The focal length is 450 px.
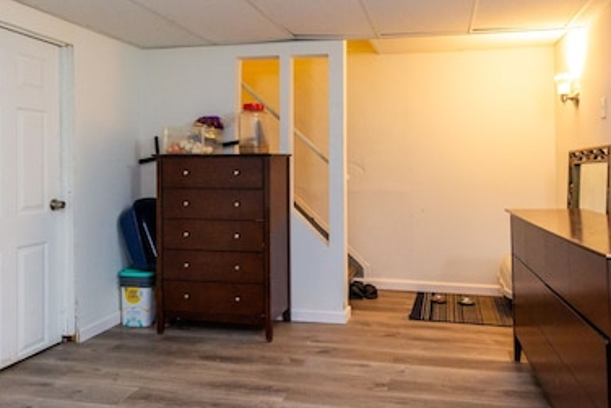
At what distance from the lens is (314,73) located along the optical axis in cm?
438

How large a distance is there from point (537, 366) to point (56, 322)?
302cm

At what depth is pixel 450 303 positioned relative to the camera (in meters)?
3.89

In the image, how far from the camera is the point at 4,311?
2908 mm

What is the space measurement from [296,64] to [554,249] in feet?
10.7

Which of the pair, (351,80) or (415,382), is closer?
(415,382)

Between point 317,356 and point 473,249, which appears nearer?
point 317,356

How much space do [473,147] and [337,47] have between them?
63.5 inches

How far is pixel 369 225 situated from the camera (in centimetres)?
441

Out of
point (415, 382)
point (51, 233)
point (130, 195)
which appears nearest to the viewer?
point (415, 382)

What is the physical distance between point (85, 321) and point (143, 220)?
0.80 m

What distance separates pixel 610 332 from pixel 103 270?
3.29 metres

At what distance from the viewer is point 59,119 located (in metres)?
3.20

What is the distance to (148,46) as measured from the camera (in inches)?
147

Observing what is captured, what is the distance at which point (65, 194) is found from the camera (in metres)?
3.24

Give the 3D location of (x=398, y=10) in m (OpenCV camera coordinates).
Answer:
(0.59, -1.22, 2.72)

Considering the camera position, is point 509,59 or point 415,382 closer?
point 415,382

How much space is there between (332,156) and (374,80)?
124cm

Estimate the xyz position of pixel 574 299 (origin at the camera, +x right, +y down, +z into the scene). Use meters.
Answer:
(1.01, 0.35, 1.62)

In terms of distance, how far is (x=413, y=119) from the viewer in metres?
4.19

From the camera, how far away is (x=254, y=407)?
7.72 feet

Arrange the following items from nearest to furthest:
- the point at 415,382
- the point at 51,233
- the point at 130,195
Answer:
1. the point at 415,382
2. the point at 51,233
3. the point at 130,195

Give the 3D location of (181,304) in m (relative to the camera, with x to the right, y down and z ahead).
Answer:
(-0.87, 0.71, 3.38)
